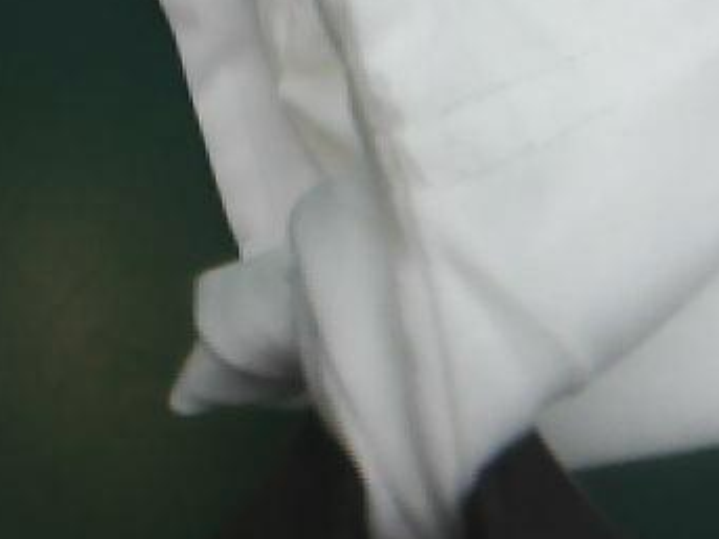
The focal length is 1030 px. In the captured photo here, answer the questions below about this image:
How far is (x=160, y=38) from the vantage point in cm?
19.2

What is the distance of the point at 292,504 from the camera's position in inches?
3.49

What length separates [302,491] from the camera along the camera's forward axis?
9.1 cm

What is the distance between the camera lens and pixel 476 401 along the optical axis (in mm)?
104
